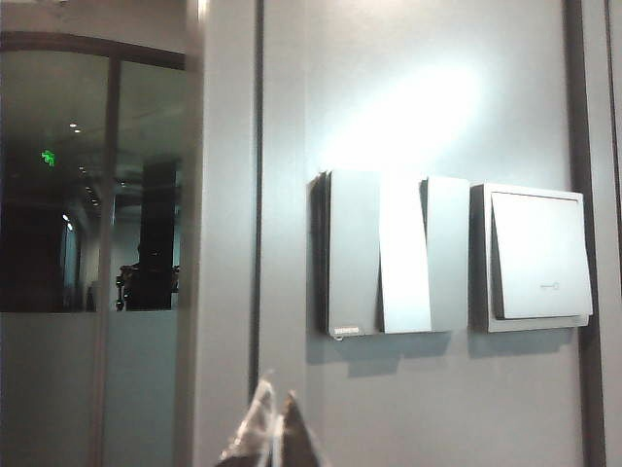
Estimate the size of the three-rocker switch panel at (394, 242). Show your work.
Real size: about 8.5 cm
Edges: (394, 174), (394, 333)
Size in the image = 333 - 174 = 159 px
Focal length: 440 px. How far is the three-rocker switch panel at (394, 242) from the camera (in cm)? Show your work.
Distance = focal length * real size / size in the image = 440 * 8.5 / 159 = 23.5 cm
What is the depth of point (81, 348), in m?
2.198
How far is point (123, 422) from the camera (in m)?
2.217
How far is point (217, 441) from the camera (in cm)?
18.8
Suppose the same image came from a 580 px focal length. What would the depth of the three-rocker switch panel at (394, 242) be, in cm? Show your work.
Distance = focal length * real size / size in the image = 580 * 8.5 / 159 = 31.0 cm
